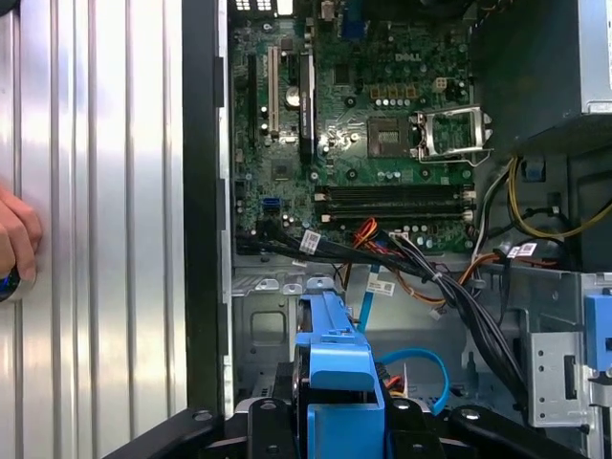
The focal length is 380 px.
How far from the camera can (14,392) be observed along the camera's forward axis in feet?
1.297

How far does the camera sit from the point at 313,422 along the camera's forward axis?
0.105 meters

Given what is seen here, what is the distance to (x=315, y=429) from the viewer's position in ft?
0.342

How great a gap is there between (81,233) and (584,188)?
523mm

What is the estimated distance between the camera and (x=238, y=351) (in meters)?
0.394

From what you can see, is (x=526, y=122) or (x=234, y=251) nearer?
(x=526, y=122)

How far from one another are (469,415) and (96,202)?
405 mm

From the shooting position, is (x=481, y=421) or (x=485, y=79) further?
(x=485, y=79)

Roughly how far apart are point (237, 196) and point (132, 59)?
7.55 inches

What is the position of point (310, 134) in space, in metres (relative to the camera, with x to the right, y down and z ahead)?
(0.006, -0.083, 0.319)

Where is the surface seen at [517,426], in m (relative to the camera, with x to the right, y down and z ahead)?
(0.058, 0.052, 0.102)

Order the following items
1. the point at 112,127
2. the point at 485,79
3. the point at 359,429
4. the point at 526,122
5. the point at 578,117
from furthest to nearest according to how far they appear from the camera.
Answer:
the point at 112,127, the point at 485,79, the point at 526,122, the point at 578,117, the point at 359,429

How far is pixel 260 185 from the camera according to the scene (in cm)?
38.4

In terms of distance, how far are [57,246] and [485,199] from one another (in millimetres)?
449

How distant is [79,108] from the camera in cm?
40.0

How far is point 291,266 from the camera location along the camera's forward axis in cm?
39.3

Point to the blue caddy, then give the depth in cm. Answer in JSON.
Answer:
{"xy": [339, 368], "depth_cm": 10.9}

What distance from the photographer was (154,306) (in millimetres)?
400
